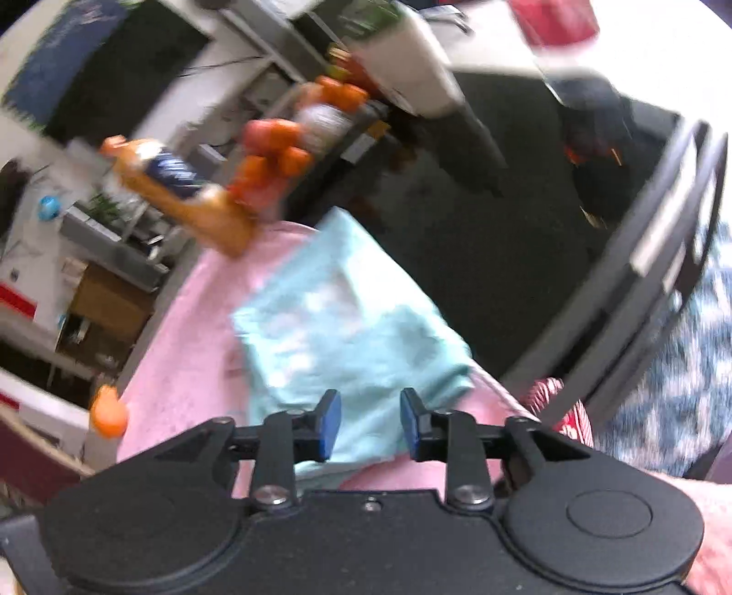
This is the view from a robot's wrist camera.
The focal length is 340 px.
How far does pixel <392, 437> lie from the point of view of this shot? 22.5 centimetres
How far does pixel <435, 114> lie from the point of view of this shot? 38.6 centimetres
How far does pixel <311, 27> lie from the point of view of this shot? 150.8 centimetres
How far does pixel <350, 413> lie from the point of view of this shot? 25.7 centimetres
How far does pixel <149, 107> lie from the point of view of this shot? 155.1 centimetres
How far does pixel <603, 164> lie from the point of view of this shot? 21.4 centimetres
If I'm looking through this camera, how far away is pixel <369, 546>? 4.5 centimetres
